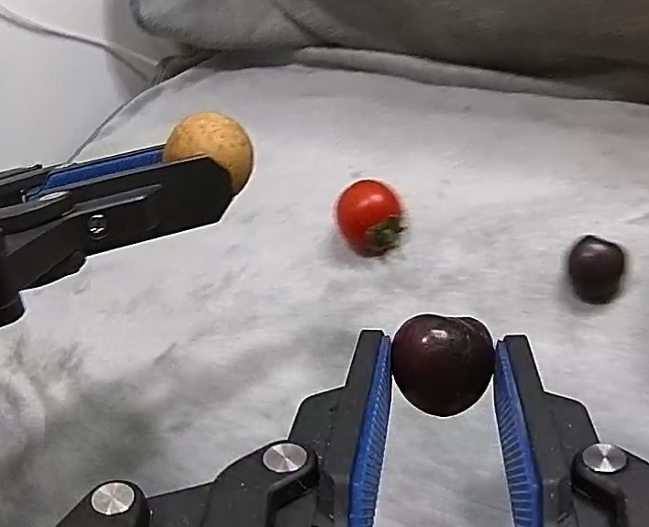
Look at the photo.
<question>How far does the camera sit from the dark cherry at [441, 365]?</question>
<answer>11.6 cm</answer>
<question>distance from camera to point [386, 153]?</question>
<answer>30.8 cm</answer>
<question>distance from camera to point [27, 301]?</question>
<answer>34.4 cm</answer>
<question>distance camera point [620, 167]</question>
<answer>23.4 cm</answer>
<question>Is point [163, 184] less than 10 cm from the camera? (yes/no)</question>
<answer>no</answer>
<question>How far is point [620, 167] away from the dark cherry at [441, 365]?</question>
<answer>17.5 cm</answer>
